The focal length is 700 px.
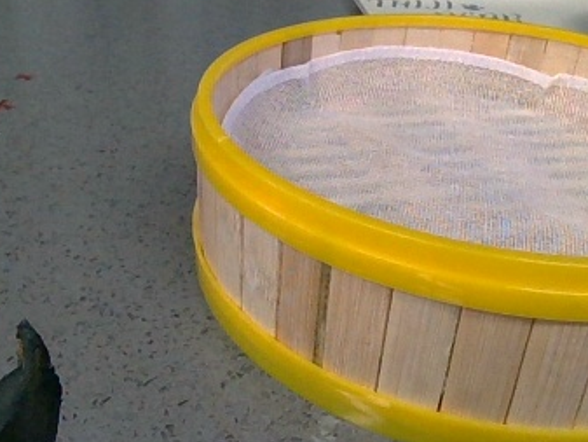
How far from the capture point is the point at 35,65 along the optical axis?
0.46 meters

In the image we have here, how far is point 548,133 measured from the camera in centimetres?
33.0

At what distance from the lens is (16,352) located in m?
0.22

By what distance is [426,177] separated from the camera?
0.28 m

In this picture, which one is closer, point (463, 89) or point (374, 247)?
point (374, 247)

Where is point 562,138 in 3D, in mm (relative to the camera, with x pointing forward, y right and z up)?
(327, 125, 38)

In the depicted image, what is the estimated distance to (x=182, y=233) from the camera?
29.2cm

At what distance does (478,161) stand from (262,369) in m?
0.14

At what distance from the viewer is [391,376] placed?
191mm

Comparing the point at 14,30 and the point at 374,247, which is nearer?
the point at 374,247

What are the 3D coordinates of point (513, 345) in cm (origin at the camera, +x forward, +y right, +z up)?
(17.5, 5.5, -3.1)

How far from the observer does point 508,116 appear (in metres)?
0.34

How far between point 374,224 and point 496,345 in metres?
0.04

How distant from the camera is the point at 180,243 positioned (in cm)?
28.5

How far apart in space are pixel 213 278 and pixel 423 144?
0.13 meters

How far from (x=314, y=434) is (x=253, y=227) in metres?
0.06

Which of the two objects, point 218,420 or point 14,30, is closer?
point 218,420

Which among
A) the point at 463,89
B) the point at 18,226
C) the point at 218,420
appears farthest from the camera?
the point at 463,89

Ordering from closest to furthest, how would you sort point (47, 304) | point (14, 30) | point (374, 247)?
point (374, 247) < point (47, 304) < point (14, 30)

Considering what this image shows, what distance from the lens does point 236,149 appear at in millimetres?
210

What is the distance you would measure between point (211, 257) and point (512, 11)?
51.1 centimetres

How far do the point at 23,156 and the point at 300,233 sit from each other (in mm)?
213

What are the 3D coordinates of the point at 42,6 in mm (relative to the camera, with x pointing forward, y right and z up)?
(595, -216, 184)
